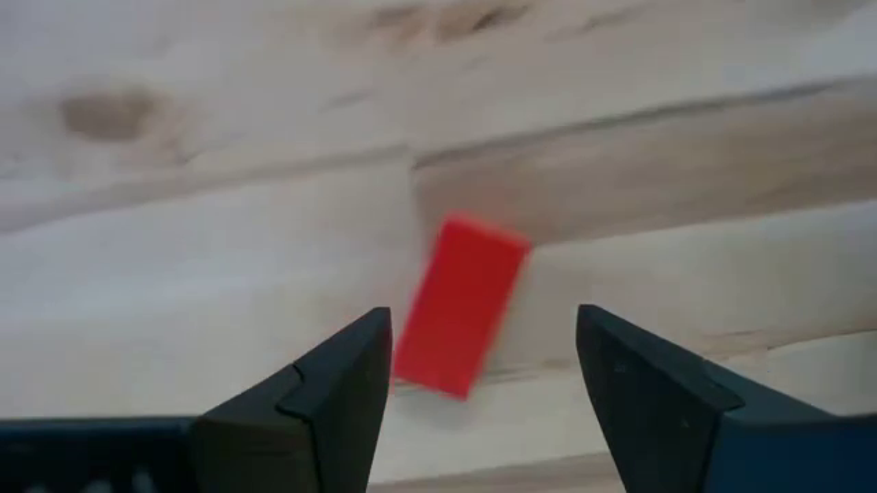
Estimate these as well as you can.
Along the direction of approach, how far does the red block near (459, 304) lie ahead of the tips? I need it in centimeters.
3.8 cm
